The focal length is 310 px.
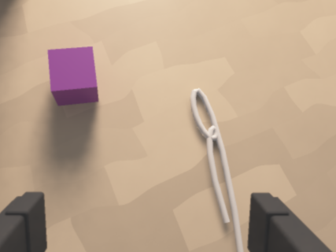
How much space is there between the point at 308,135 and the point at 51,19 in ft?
0.810

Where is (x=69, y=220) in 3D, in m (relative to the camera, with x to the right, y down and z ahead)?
(-0.073, 0.070, 0.224)

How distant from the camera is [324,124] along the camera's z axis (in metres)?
0.284

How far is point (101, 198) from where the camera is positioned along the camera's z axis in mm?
232

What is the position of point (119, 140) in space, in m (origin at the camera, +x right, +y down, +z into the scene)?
(-0.039, 0.012, 0.246)

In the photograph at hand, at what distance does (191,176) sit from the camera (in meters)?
0.250

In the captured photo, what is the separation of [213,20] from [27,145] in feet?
0.653

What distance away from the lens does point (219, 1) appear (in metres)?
0.299

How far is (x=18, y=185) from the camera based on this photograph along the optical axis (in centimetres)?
22.4

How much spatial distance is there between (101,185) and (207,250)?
0.095 m

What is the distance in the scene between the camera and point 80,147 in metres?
0.239

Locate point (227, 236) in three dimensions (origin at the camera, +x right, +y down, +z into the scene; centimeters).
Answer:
(4.6, 8.5, 24.3)

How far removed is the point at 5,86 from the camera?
0.241m

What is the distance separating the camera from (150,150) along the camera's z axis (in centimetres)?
24.9

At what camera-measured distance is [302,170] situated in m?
0.269
